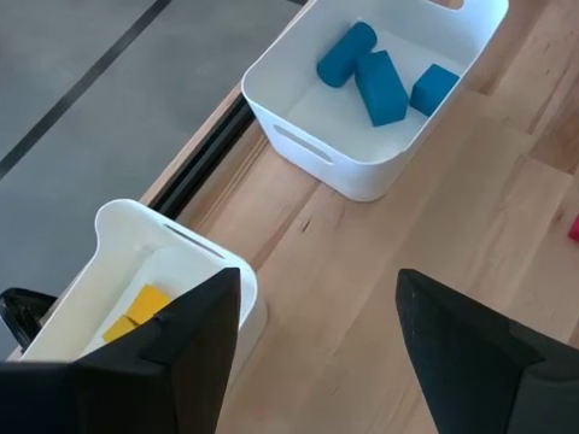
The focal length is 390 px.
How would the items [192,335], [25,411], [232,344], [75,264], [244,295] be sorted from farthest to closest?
1. [75,264]
2. [244,295]
3. [232,344]
4. [192,335]
5. [25,411]

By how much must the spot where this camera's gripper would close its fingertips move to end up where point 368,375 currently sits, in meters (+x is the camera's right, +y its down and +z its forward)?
(0.049, 0.098, 0.180)

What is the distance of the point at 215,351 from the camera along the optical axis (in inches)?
3.08

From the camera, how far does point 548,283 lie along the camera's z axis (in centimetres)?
29.5

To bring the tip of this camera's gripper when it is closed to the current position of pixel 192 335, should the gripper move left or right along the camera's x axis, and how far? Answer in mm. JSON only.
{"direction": "left", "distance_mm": 27}

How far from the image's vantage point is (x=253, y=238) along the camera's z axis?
0.346 metres

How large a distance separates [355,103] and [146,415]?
371 millimetres

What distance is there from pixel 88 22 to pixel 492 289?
2286mm

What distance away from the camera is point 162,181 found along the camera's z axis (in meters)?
0.372

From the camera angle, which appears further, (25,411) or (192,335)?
(192,335)

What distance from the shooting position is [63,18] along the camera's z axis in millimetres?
2007

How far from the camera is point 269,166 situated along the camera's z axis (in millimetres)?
373

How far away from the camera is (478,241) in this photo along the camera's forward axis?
1.036 ft

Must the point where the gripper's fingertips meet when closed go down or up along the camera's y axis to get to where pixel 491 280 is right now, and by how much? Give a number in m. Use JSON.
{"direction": "down", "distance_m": 0.029}

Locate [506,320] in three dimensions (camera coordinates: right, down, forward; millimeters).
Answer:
(42, 20, 76)

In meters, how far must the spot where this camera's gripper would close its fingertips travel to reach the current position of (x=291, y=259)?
0.225

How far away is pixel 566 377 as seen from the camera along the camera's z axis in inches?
2.11

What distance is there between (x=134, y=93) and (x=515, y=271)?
1759 millimetres

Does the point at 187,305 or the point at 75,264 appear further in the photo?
the point at 75,264

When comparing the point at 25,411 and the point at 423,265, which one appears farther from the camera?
the point at 423,265

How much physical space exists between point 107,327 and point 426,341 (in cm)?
30.6

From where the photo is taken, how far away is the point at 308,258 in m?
0.332

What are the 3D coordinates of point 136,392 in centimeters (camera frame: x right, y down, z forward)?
(-1.8, 2.1, 4.5)

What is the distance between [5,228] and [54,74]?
79.1cm

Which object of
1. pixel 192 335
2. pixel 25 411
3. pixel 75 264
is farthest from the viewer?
pixel 75 264

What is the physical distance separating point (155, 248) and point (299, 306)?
137mm

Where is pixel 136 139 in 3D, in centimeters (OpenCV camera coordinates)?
(-63.0, -32.1, 161.3)
